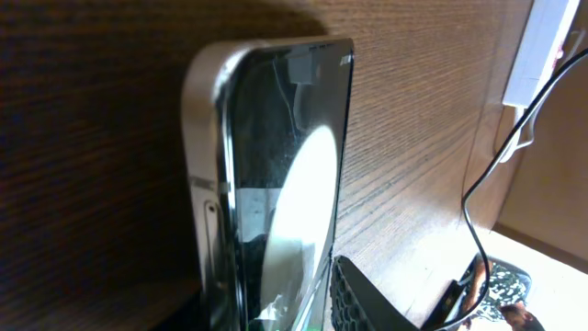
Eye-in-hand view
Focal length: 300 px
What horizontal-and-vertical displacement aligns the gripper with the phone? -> left by 0.004 m, then up by 0.059 m
